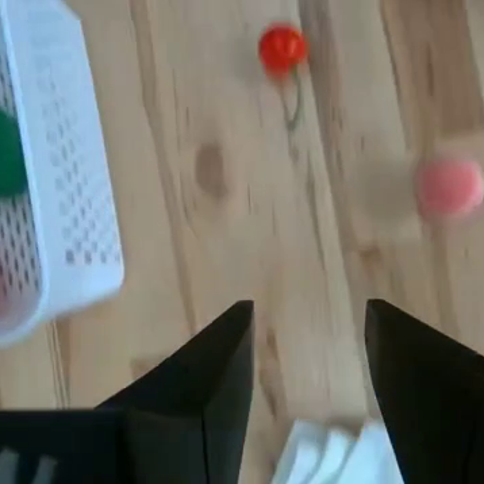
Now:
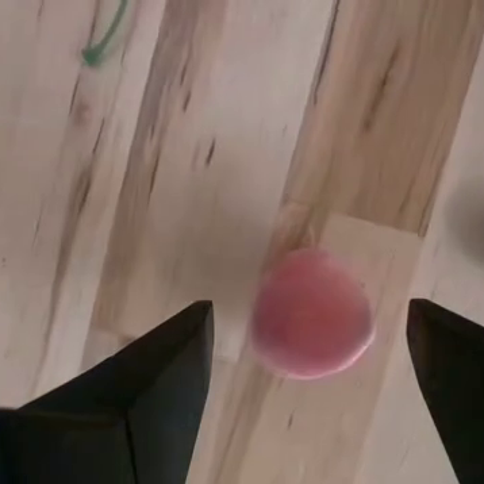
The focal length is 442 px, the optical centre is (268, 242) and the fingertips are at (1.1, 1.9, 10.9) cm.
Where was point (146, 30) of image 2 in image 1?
[309, 101]
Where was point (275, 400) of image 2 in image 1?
[452, 244]
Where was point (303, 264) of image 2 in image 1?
[432, 167]
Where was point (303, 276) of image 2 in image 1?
[435, 171]
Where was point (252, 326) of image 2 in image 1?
[421, 209]
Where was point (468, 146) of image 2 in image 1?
out of view
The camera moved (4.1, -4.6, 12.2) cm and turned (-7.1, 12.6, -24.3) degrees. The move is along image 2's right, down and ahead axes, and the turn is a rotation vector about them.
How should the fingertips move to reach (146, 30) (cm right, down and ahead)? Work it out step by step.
Match in image 1: (309, 101)
Lens distortion: small
Without the rotation = (309, 101) rotated by (7.1, -12.6, 24.3) degrees = (282, 52)
Shift in x = 282 - 146 = 136 px
Pixels from centre = 282 - 268 = 14 px
Depth = (focal length * move right - pixels from centre * move ahead) / shift = (442 * 4.1 - 14 * 12.2) / 136 = (1812.2 - 170.8) / 136 = 1641.4 / 136 = 12.1 cm
Right of the camera = (x - centre x) * depth / focal length = (146 - 268) * 12.1 / 442 = -3.3 cm
Down from the camera = (y - centre y) * depth / focal length = (30 - 242) * 12.1 / 442 = -5.8 cm
From the fingertips = (right, down, depth) - fingertips = (-3.3, -5.8, 12.1) - (1.1, 1.9, 10.9) = (-4.4, -7.7, 1.2) cm
If I closed now, would that point be between the fingertips? no
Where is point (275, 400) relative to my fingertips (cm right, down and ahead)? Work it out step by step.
Match in image 1: (452, 244)
Lens distortion: small
Without the rotation = (452, 244) rotated by (7.1, -12.6, 24.3) degrees = (344, 243)
Shift in y = 243 - 400 = -157 px
Pixels from centre = 243 - 242 = 1 px
Depth = (focal length * move down - pixels from centre * move ahead) / shift = (442 * (-4.6) - 1 * 12.2) / (-157) = (-2033.2 - 12.2) / (-157) = -2045.4 / (-157) = 13.0 cm
Right of the camera = (x - centre x) * depth / focal length = (275 - 268) * 13.0 / 442 = 0.2 cm
Down from the camera = (y - centre y) * depth / focal length = (400 - 242) * 13.0 / 442 = 4.6 cm
From the fingertips = (right, down, depth) - fingertips = (0.2, 4.6, 13.0) - (1.1, 1.9, 10.9) = (-0.9, 2.7, 2.1) cm
If I closed now, would that point be between the fingertips? no
